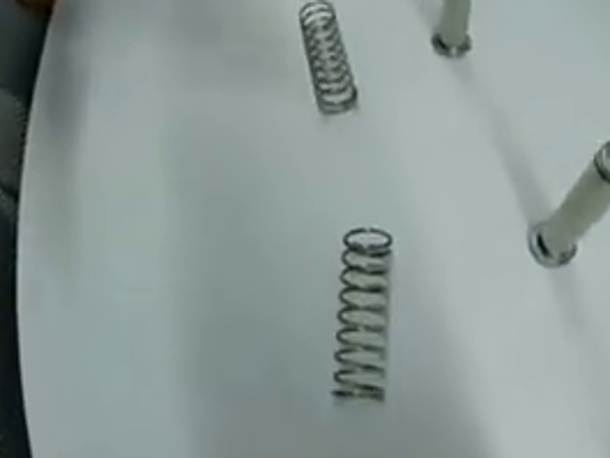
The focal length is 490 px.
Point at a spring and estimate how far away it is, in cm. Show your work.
Pixel: (364, 298)
Edges: (358, 398), (368, 228)
Span in the image = sqrt((368 - 358)^2 + (398 - 228)^2) = 170 px
Real span ≈ 5.6 cm
Depth = focal length * real span / span in the image = 490 * 5.6 / 170 = 16.1 cm
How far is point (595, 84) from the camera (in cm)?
18.0
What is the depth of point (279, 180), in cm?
17.3
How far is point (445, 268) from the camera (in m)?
0.158
